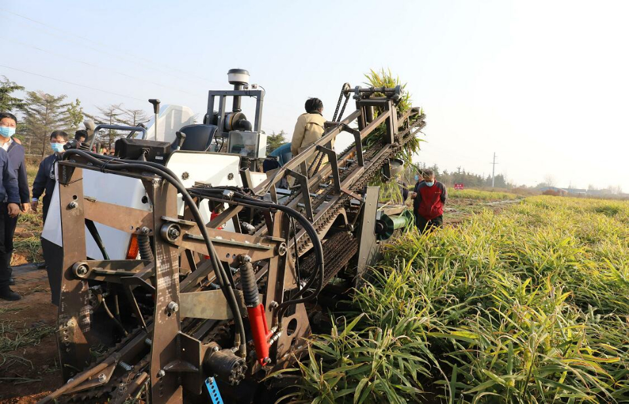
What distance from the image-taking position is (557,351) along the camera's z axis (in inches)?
103

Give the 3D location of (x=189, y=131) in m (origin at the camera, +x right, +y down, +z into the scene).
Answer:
(-1.49, -0.83, 4.74)

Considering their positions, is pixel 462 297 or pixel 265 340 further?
pixel 462 297

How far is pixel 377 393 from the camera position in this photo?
2.62m

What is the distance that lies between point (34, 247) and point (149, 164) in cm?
693

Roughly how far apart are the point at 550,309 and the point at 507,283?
1.39ft

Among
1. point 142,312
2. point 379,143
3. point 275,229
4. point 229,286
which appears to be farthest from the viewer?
point 379,143

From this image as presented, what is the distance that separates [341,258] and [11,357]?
3.11 meters

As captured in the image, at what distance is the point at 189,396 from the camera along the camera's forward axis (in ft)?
10.1

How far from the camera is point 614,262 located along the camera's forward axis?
17.2 feet

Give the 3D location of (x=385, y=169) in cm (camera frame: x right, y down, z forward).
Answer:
(89, -40, 500)

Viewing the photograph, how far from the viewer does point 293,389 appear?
2.85 meters

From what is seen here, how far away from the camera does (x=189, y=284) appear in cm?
256

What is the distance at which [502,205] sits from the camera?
23047 millimetres

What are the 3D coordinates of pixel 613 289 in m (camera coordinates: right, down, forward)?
(3.19, 0.94, 4.26)

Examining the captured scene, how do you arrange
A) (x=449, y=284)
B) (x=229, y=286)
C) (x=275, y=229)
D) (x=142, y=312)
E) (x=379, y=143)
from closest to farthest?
(x=229, y=286) < (x=275, y=229) < (x=142, y=312) < (x=449, y=284) < (x=379, y=143)

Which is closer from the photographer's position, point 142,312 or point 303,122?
point 142,312

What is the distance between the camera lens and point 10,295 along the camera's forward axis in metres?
4.93

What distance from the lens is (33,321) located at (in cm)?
435

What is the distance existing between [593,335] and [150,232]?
3440 mm

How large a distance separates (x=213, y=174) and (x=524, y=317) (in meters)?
2.90

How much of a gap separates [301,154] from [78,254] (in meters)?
1.92

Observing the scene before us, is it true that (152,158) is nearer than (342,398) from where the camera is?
No
